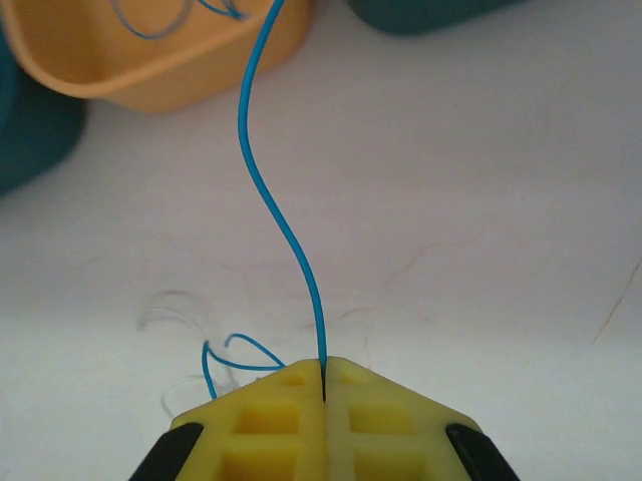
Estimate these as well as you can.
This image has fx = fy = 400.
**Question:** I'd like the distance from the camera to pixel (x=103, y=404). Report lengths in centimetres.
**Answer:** 26.0 centimetres

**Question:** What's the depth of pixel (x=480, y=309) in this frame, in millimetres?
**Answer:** 222 millimetres

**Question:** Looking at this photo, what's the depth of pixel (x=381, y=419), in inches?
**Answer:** 2.9 inches

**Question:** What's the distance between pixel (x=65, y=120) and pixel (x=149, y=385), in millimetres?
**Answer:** 177 millimetres

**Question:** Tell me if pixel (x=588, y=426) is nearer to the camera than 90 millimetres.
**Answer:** Nope

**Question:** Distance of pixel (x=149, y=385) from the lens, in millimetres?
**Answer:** 255 millimetres

